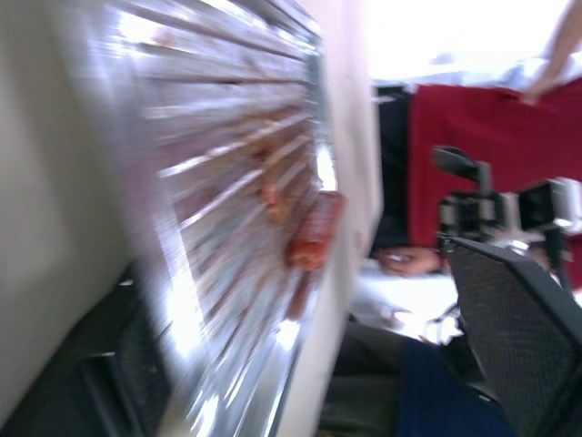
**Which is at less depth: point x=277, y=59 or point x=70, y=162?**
point x=70, y=162

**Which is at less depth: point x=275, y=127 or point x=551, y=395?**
point x=551, y=395

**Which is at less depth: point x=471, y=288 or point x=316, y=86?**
point x=471, y=288

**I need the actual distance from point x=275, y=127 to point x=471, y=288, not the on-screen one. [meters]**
0.119 m

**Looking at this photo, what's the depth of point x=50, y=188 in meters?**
0.068 m

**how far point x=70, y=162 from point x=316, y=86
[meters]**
0.200 m

